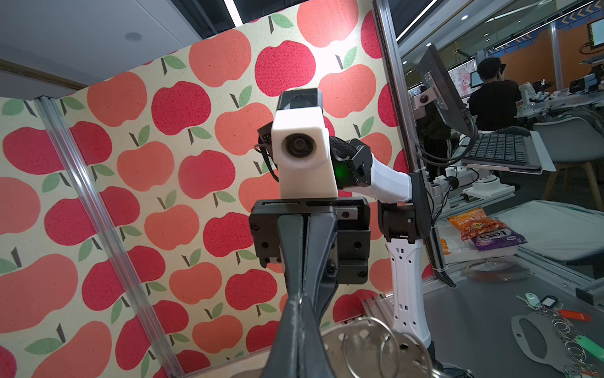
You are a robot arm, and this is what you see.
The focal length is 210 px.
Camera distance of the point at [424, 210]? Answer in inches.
About 17.8 in from the camera.
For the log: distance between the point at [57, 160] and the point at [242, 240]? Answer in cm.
59.0 cm
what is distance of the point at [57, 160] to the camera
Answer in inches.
Close to 24.8 in.
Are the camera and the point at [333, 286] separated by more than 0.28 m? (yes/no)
No.
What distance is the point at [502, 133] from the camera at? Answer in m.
The camera is 0.734 m from the point at [502, 133].
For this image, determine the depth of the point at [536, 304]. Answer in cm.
55.7 cm or so.
